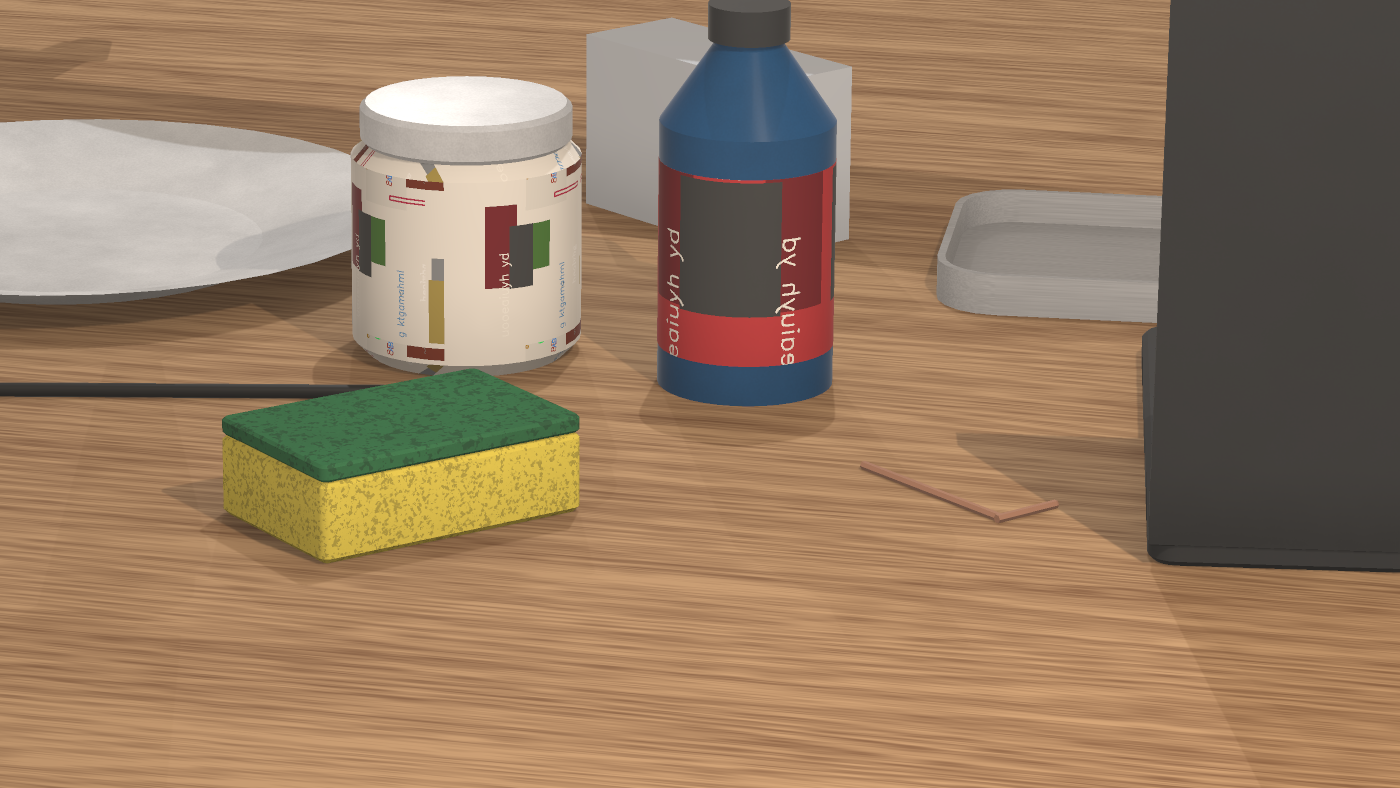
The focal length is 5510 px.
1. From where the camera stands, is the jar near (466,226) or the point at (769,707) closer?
point at (769,707)
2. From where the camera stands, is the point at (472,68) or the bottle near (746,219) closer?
bottle near (746,219)
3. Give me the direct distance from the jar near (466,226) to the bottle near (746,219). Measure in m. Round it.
0.1
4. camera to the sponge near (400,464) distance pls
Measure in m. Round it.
1.8
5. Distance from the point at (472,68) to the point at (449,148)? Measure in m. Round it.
0.5
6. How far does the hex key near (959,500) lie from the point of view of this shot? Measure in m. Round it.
1.9
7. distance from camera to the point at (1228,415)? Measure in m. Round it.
1.8
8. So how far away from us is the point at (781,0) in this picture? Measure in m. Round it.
2.0
